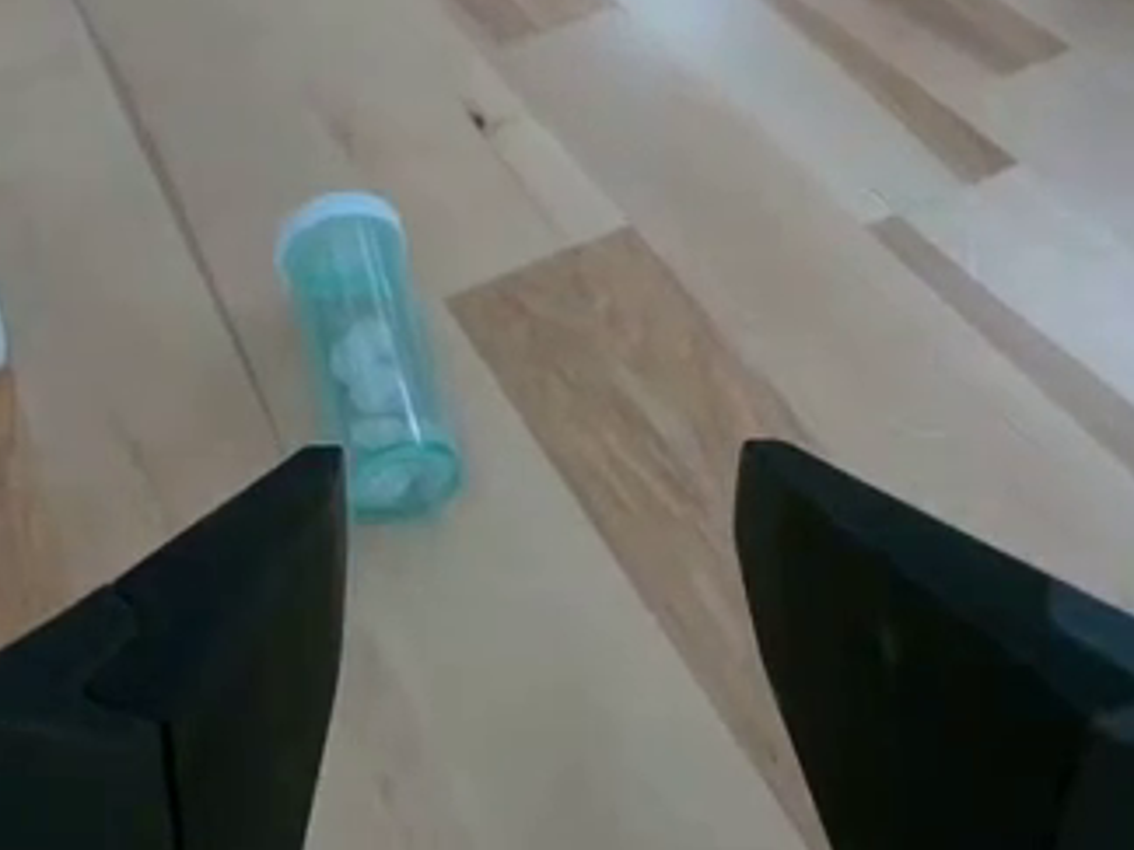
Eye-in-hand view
Not the length, the width: how wide is the pale teal bottle? (in inches) A rough figure will do. Leave out the unit.
1
How far away from the viewer does the pale teal bottle sit? (in inches) A rough figure will do. Leave out the unit.
9
